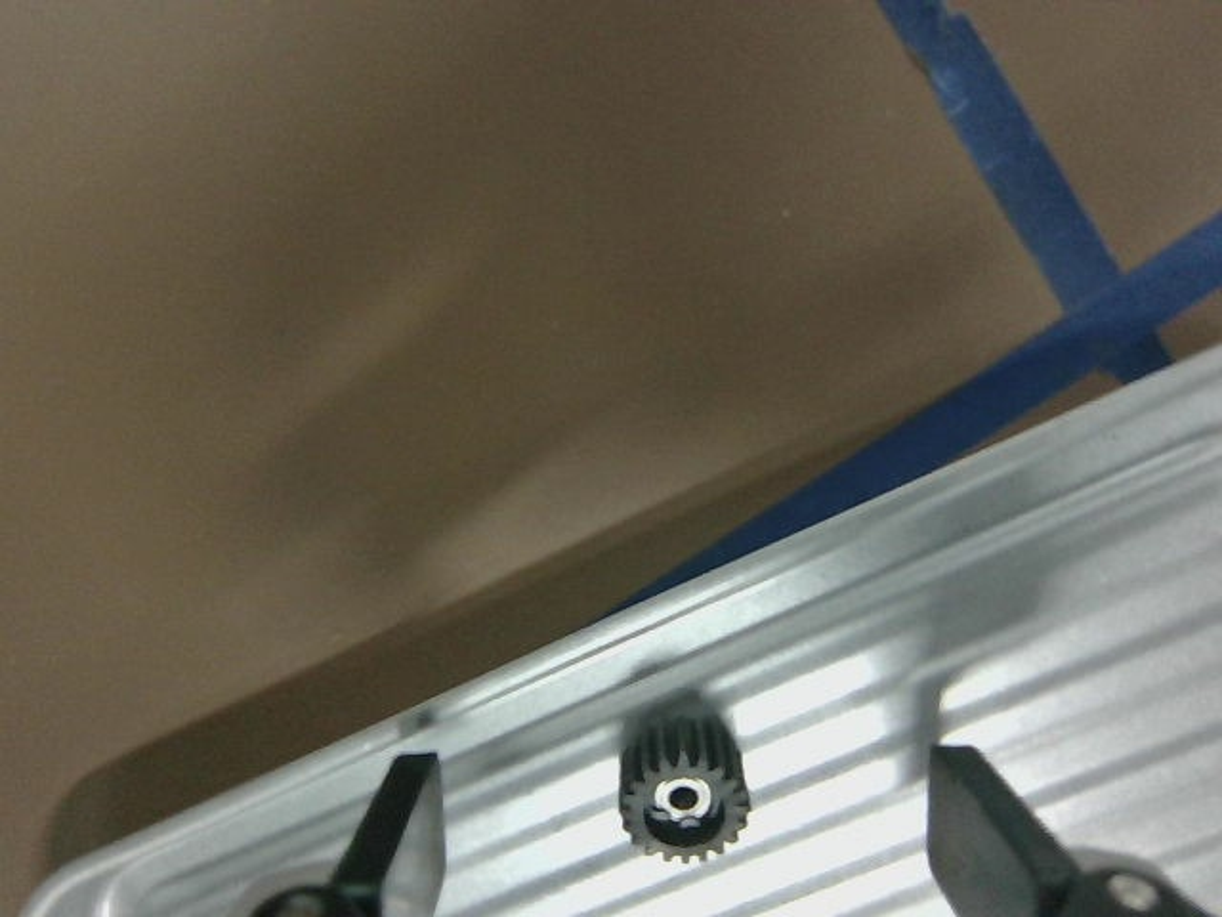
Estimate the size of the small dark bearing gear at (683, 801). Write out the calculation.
Physical span ~ 2.4 cm
Edge pixels: (664, 707), (695, 856)
Span in pixels = sqrt((695 - 664)**2 + (856 - 707)**2) = 152 px
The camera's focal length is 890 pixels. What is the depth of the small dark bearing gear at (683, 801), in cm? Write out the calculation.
Distance = focal length * physical span / span in pixels = 890 * 2.4 / 152 = 14.1 cm
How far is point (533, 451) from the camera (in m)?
0.15
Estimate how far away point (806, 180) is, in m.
0.14
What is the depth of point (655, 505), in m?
0.15
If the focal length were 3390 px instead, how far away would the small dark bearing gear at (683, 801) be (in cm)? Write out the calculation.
Distance = focal length * physical span / span in pixels = 3390 * 2.4 / 152 = 53.5 cm
